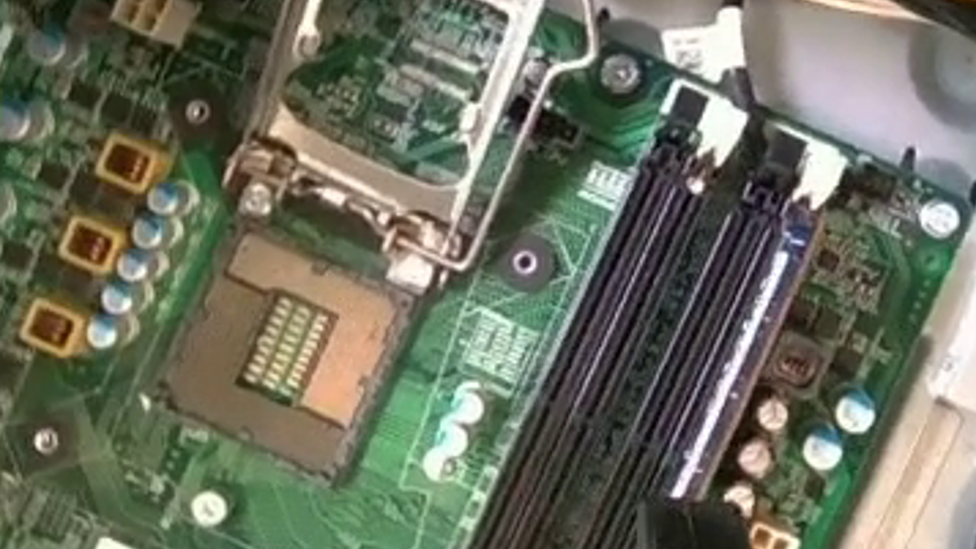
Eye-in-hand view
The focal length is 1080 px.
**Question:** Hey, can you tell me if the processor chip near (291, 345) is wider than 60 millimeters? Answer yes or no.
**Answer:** No.

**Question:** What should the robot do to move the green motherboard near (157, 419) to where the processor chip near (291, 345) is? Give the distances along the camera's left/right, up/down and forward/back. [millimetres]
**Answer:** Right by 28 millimeters, then up by 15 millimeters, then back by 0 millimeters.

